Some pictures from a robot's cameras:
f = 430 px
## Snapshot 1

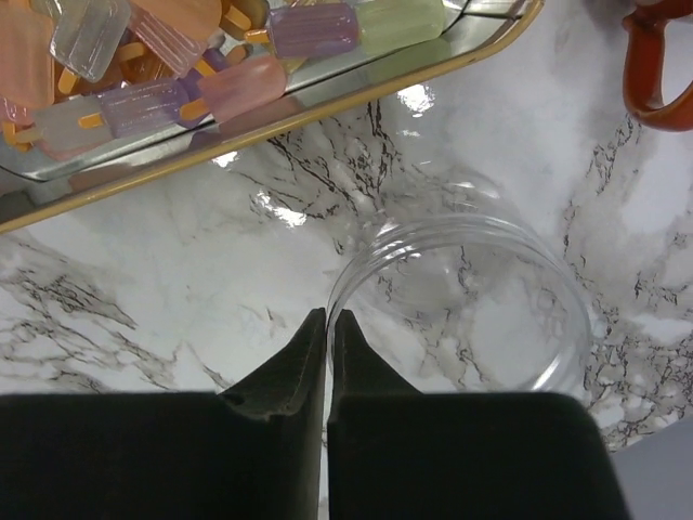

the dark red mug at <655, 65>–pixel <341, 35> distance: 9.9 cm
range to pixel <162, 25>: 12.5 cm
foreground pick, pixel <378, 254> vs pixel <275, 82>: pixel <275, 82>
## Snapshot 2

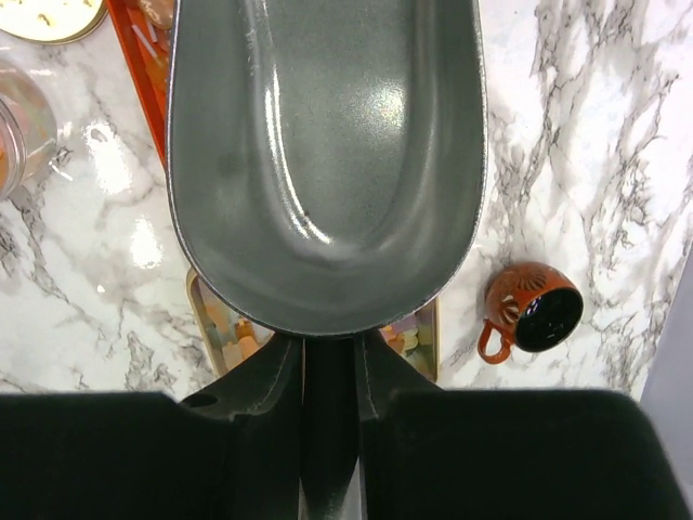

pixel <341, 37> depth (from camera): 12.2 cm
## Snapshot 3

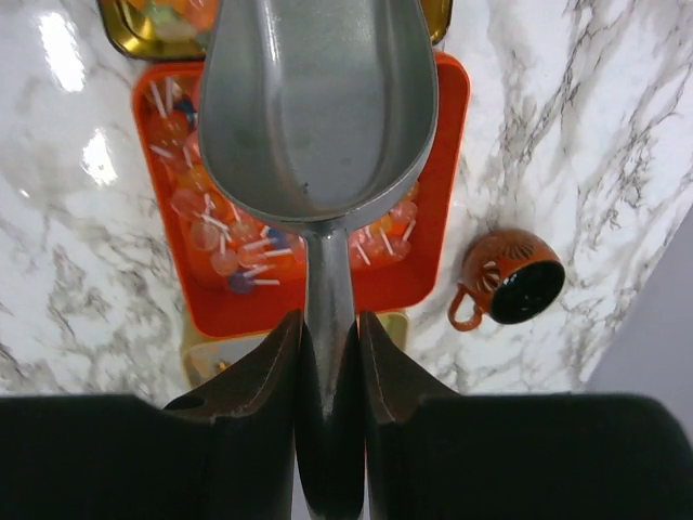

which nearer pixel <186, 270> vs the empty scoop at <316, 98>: the empty scoop at <316, 98>
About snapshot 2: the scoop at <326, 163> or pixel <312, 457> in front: pixel <312, 457>
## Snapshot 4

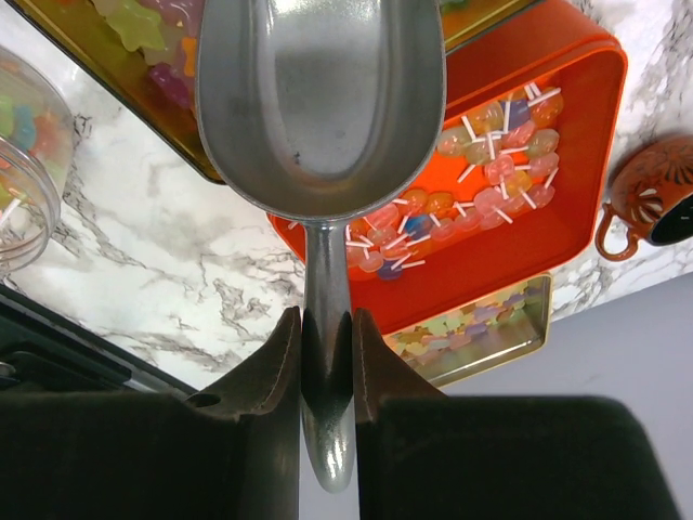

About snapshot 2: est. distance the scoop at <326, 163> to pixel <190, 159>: 4.0 cm
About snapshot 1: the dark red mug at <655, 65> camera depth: 13.2 cm
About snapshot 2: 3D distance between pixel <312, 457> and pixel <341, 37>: 11.5 cm
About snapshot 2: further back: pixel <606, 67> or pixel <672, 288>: pixel <672, 288>
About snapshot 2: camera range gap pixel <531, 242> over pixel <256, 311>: 30.4 cm
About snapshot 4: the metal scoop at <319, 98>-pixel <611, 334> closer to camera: the metal scoop at <319, 98>
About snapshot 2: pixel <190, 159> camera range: 11.6 cm
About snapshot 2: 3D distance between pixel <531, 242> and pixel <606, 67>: 16.2 cm
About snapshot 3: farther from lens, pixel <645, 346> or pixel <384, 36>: pixel <645, 346>
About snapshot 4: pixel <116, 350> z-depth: 37.0 cm
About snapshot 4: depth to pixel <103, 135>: 21.6 cm
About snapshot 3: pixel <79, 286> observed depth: 31.8 cm
